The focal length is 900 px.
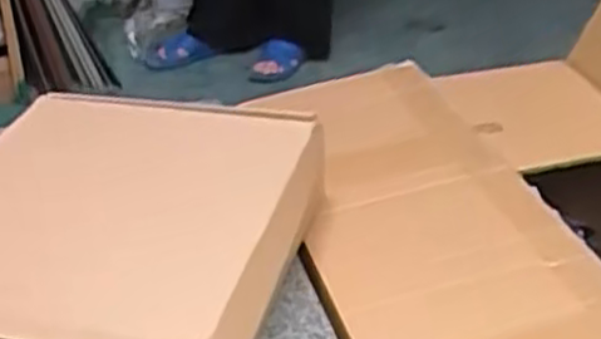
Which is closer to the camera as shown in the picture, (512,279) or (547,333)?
(547,333)

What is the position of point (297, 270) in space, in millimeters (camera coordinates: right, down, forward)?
(-2, 80, 710)

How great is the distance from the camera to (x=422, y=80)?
0.966m

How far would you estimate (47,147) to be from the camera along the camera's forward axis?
2.439 feet

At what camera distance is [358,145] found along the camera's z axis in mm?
871

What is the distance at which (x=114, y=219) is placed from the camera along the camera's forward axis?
0.736m

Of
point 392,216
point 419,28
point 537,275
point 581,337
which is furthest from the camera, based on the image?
point 419,28

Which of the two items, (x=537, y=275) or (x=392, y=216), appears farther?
(x=392, y=216)

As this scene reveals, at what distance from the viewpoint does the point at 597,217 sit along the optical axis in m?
0.960

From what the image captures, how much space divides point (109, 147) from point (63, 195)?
0.059 metres

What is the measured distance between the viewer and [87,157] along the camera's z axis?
2.457 ft

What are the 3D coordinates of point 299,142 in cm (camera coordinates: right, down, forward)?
(-0.1, -2.2, 74.8)

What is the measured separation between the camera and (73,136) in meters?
0.758

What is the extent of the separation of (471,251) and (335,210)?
0.124 metres

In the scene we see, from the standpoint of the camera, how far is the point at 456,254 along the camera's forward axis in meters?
0.717

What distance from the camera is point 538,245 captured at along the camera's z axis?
712mm

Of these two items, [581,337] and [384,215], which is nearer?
[581,337]

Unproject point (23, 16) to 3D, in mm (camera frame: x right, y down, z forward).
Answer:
(-622, -341, 2010)

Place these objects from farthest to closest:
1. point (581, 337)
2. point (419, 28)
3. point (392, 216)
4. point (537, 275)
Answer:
point (419, 28) > point (392, 216) > point (537, 275) > point (581, 337)

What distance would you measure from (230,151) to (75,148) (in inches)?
5.11

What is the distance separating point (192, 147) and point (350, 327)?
0.214 m

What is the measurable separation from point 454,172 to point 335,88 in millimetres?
198

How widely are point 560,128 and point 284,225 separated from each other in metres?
0.411
